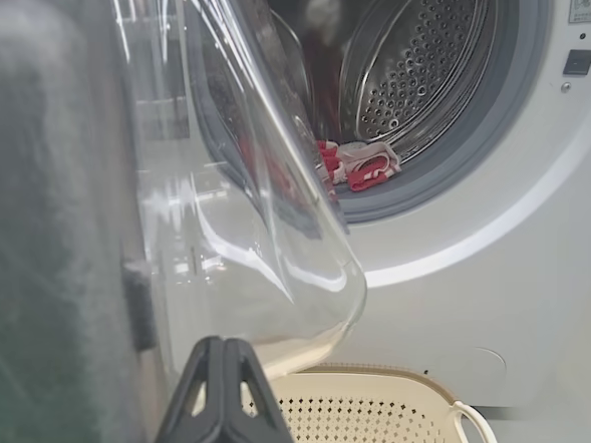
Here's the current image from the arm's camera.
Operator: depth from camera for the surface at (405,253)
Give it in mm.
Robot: Around 521 mm.
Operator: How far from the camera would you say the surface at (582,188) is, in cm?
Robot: 48.6 cm or so.
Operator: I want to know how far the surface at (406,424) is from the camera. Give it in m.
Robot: About 0.498 m.
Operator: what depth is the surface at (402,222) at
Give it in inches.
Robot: The surface at (402,222) sits about 19.8 in away.
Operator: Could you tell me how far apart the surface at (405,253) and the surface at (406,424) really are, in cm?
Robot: Somewhere around 17.5 cm.
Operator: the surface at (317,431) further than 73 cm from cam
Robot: nope
